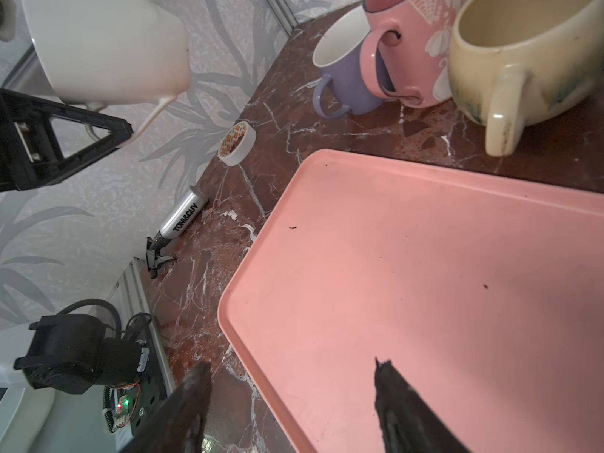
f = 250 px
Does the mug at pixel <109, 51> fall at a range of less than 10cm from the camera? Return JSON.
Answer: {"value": false}
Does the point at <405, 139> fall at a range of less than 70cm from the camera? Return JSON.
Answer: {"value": true}
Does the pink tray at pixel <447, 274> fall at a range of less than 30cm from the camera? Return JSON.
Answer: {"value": true}
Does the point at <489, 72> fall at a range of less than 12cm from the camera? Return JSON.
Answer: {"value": false}
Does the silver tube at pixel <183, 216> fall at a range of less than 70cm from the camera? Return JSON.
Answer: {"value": true}
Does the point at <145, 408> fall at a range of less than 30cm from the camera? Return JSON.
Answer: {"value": false}
